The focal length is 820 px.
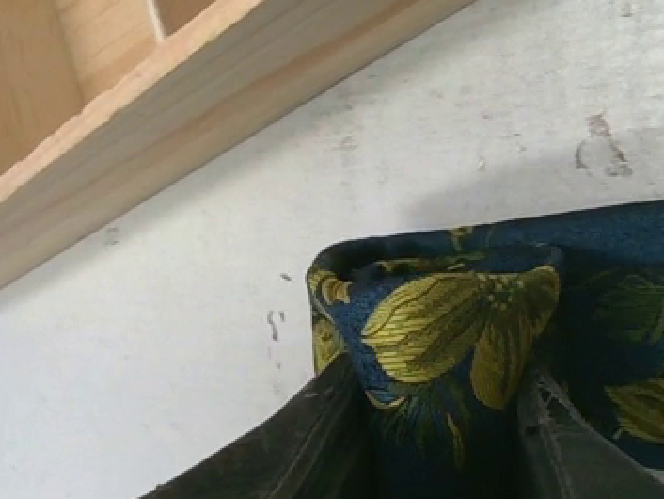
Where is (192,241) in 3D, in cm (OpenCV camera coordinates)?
(-4.2, -0.2, 26.5)

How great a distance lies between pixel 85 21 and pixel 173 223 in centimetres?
7.3

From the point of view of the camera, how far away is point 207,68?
18.1 cm

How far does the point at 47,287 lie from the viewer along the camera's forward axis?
33.2cm

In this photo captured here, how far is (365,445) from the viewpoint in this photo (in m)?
0.10

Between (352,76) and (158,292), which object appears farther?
(158,292)

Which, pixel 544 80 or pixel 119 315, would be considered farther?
pixel 119 315

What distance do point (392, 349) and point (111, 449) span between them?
0.22 meters

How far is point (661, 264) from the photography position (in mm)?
145

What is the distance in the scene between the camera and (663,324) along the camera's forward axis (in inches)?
5.65

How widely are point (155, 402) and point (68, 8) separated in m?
0.13

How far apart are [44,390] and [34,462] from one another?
1.43 inches

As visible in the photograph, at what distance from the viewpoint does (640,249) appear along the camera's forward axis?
0.15 m

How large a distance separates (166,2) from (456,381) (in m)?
0.11

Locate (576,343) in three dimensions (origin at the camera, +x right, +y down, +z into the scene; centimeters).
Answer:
(4.9, 1.9, 15.8)

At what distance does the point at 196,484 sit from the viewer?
8.9 cm

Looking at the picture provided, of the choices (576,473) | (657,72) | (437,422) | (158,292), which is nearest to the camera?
(576,473)

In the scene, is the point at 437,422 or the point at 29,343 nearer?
the point at 437,422

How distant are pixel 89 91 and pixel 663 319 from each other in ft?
0.69

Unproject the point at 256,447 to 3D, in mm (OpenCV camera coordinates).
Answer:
(-9, 24, 100)

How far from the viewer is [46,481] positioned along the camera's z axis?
35.6 centimetres

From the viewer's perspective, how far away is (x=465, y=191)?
0.19 metres

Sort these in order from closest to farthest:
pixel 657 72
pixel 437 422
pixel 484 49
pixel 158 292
pixel 437 422
pixel 657 72
pixel 484 49
pixel 158 292
